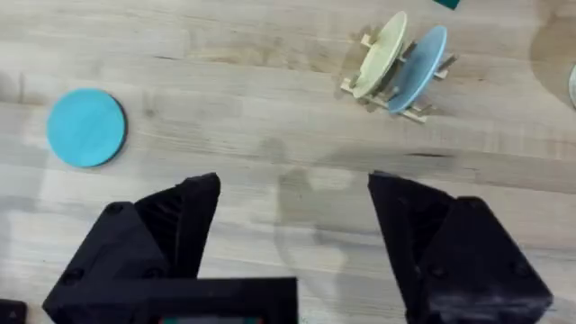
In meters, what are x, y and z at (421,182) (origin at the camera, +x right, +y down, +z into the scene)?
(0.184, 0.035, 0.466)

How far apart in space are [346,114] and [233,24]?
21.3 cm

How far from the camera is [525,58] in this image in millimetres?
466

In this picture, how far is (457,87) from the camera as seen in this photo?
46.8 cm

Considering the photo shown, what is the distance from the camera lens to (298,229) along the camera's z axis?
470mm

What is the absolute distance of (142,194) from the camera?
1.580 ft

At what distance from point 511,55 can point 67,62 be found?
648 millimetres

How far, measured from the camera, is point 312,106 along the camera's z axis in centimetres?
47.6

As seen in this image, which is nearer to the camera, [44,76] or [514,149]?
[514,149]

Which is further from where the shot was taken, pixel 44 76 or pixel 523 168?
pixel 44 76

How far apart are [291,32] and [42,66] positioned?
376 mm

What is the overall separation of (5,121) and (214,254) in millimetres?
373

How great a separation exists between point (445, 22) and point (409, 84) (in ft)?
0.490

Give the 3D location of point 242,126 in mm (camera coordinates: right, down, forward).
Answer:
(-72, -45, 479)

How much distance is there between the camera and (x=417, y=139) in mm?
468

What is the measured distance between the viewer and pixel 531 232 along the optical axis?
457 mm

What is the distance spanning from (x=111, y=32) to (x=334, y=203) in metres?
0.417

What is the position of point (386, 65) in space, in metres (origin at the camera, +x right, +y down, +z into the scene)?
(0.104, -0.101, 0.361)

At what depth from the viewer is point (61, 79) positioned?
1.612 feet

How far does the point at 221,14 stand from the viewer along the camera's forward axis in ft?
1.594
